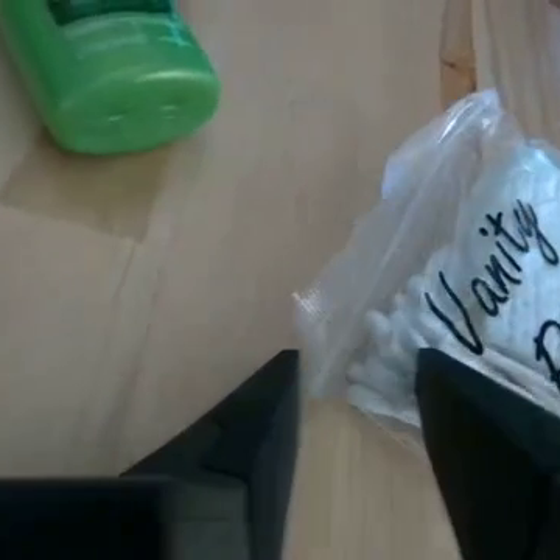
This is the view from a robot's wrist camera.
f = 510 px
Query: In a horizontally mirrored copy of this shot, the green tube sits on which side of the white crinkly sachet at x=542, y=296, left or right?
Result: Right.
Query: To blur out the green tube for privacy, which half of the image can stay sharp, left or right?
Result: Right.
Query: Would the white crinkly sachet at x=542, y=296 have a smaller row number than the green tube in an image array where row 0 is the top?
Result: No.
